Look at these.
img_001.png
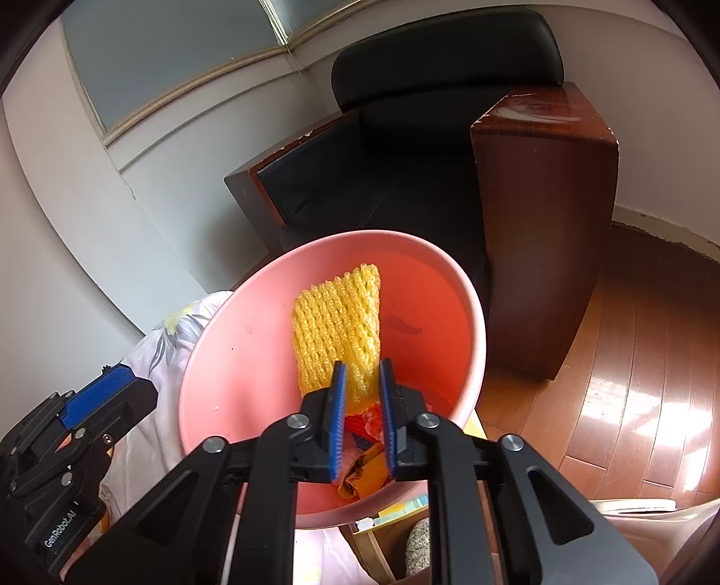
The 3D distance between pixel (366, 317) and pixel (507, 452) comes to 9 centimetres.
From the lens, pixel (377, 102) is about 76 centimetres away.
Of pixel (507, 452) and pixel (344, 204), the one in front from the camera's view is pixel (507, 452).
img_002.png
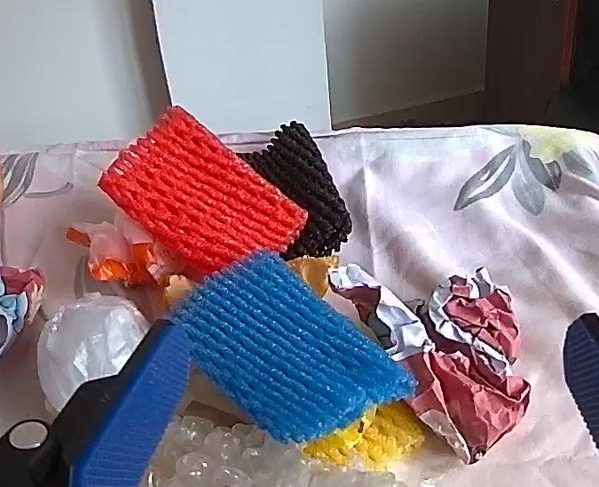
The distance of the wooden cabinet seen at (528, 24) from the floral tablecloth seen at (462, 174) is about 55 centimetres.
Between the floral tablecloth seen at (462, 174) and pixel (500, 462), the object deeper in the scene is the floral tablecloth seen at (462, 174).
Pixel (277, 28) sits 83 centimetres from the camera.
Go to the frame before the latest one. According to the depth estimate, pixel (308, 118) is 119 centimetres from the camera.
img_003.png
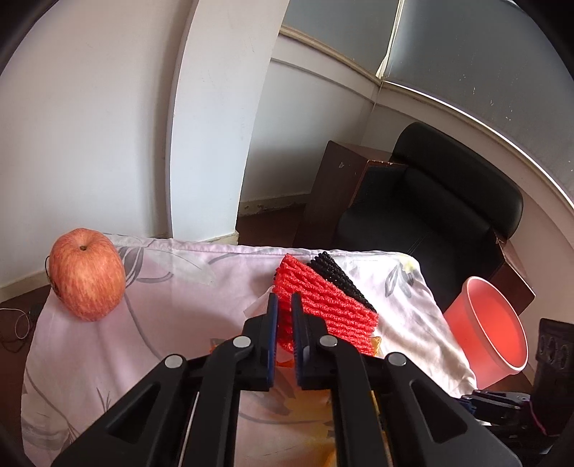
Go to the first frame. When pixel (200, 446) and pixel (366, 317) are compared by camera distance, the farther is pixel (366, 317).
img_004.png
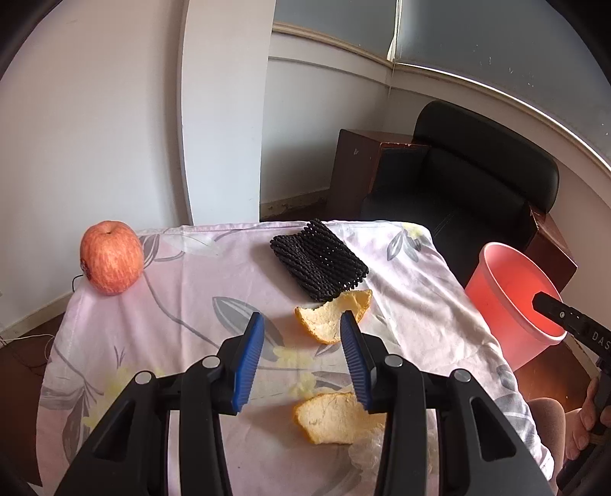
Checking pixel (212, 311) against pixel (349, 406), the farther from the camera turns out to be pixel (212, 311).
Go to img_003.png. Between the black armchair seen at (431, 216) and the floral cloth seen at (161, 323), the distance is 110 centimetres.
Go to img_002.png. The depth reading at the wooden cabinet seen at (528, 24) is 72 centimetres.
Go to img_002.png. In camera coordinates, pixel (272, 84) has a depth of 89 centimetres.
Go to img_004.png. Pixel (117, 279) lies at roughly 19 centimetres from the camera.
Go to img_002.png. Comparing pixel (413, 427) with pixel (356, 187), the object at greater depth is pixel (356, 187).
